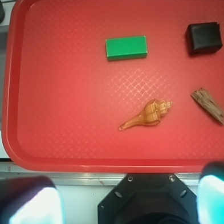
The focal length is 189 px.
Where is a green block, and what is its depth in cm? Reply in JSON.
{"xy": [125, 47], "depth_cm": 28.2}
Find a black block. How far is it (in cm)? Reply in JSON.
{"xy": [204, 38], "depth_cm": 27.3}
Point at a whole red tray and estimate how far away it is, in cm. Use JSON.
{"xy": [16, 86], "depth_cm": 28.6}
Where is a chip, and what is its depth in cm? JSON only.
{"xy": [208, 105], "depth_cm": 27.6}
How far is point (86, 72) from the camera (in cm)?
29.0
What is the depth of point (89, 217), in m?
0.280
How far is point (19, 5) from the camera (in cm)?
28.6
